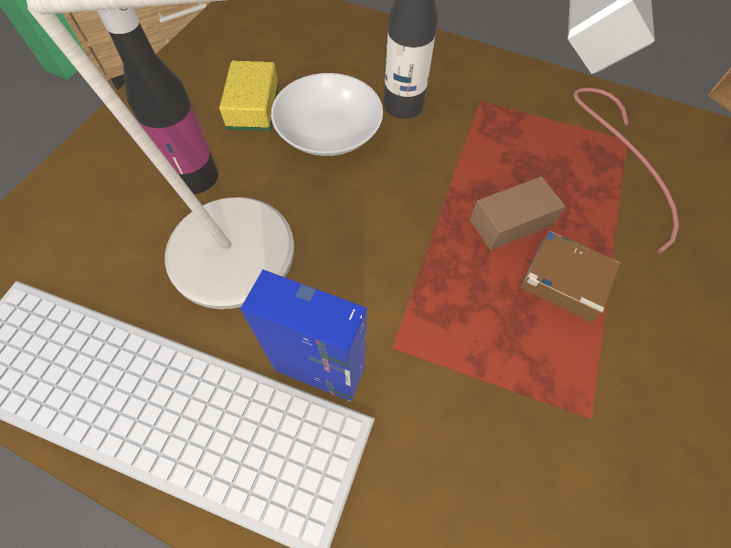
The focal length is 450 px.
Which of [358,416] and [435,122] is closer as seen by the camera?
[358,416]

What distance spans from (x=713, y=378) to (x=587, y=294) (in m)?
0.158

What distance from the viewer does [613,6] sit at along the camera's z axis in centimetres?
17.6

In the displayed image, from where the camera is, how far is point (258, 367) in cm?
48.8

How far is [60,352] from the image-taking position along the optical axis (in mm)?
478

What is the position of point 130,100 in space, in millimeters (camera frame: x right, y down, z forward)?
(-243, -180, 470)

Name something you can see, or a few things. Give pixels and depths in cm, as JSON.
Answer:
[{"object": "box", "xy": [571, 276], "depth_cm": 51.3}, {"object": "bowl", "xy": [327, 113], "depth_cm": 66.0}, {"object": "keyboard", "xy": [178, 418], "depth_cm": 44.7}]

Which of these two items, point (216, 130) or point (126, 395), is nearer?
point (126, 395)

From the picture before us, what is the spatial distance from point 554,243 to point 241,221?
37.4 cm

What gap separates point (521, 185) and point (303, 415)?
0.368 meters

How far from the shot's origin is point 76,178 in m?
0.603

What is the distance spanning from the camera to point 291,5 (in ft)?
2.574

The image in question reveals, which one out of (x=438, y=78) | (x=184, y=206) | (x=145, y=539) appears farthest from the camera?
(x=145, y=539)

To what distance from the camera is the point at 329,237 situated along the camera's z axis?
0.566m

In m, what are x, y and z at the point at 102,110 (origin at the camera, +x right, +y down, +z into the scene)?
(-0.382, -0.239, 0.662)

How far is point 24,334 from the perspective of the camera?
0.483m

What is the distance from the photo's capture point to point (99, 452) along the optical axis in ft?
1.419

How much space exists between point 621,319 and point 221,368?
1.471ft
